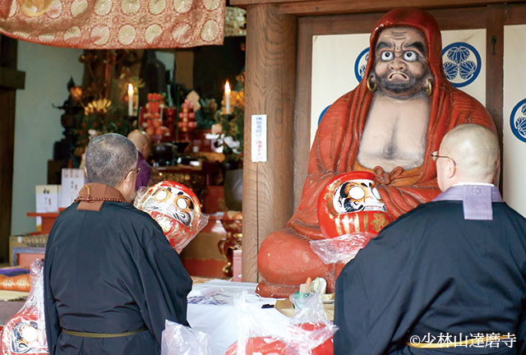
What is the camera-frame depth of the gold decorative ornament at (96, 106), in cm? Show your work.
Edges: (84, 107), (111, 106)
True size parallel to the image plane ≈ 31.8 cm
Apparent size = √((111 − 84)² + (107 − 106)²) = 27 px
Focal length ≈ 630 px
Depth = focal length × true size / apparent size = 630 × 31.8 / 27 = 742.0 cm
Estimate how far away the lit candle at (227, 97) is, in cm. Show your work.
Edges: (227, 80), (227, 114)
True size parallel to the image plane ≈ 30.7 cm
Apparent size = 114 − 80 = 34 px
Depth = focal length × true size / apparent size = 630 × 30.7 / 34 = 568.9 cm
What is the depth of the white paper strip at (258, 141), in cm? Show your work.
Edges: (259, 114), (258, 162)
True size parallel to the image plane ≈ 28.9 cm
Apparent size = √((259 − 258)² + (162 − 114)²) = 48 px
Depth = focal length × true size / apparent size = 630 × 28.9 / 48 = 379.3 cm
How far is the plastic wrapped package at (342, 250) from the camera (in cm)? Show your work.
Edges: (310, 246), (376, 235)
True size parallel to the image plane ≈ 25.1 cm
Apparent size = √((376 − 310)² + (246 − 235)²) = 67 px
Depth = focal length × true size / apparent size = 630 × 25.1 / 67 = 236.0 cm
